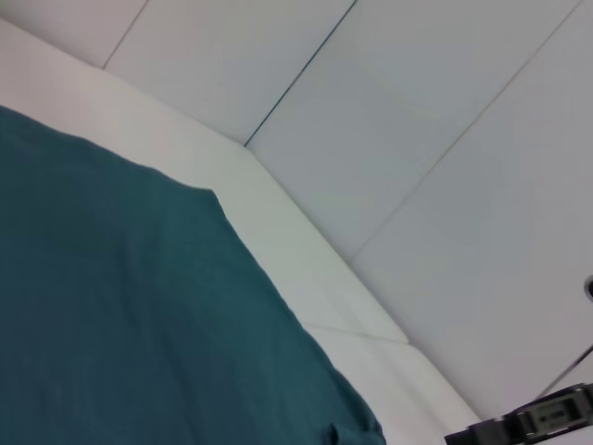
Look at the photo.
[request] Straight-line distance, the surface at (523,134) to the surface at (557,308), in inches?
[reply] roughly 11.1 inches
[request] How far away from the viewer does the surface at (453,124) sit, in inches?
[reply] roughly 39.4 inches
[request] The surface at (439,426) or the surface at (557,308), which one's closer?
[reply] the surface at (439,426)
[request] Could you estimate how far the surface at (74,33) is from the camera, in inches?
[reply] roughly 35.5 inches
